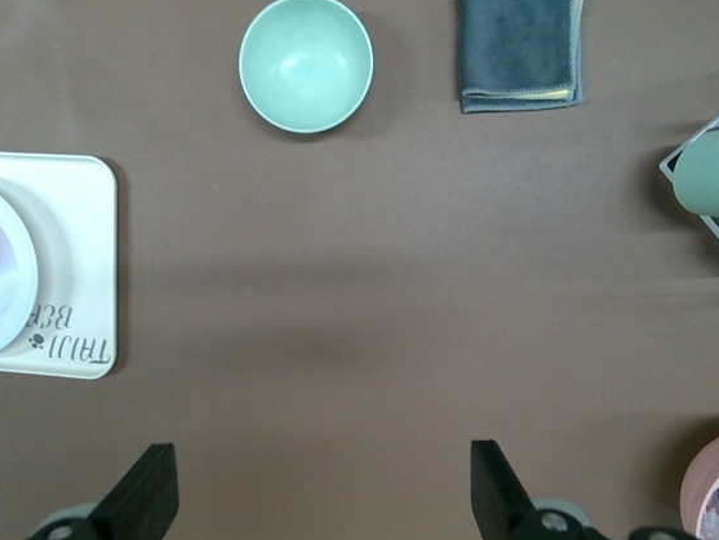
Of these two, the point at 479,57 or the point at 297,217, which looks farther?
the point at 297,217

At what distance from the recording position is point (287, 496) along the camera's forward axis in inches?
23.64

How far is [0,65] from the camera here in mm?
580

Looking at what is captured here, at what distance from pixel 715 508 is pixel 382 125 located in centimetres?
52.0

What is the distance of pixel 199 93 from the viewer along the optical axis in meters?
0.560

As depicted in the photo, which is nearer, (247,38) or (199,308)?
(247,38)

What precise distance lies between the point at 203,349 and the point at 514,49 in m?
0.478

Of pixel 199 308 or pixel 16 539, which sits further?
pixel 16 539

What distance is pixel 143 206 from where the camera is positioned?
58.1 centimetres

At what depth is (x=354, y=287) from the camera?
22.26 inches

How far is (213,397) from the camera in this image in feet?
1.958

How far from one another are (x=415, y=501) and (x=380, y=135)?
1.387 ft

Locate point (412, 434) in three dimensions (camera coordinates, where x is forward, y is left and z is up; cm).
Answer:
(57.7, -6.1, -19.0)

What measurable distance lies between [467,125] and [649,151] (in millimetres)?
191

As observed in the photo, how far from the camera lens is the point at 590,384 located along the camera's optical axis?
0.550 m

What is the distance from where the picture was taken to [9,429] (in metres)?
0.629

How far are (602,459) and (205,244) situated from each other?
1.675 ft

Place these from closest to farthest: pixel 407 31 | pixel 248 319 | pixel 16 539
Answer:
pixel 407 31 < pixel 248 319 < pixel 16 539

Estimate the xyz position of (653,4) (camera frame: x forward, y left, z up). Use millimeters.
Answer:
(503, -300, 270)

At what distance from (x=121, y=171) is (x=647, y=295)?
605mm

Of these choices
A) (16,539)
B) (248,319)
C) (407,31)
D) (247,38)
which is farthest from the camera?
(16,539)

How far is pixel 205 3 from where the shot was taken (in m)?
0.548

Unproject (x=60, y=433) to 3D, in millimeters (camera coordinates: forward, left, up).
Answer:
(623, 376, -205)
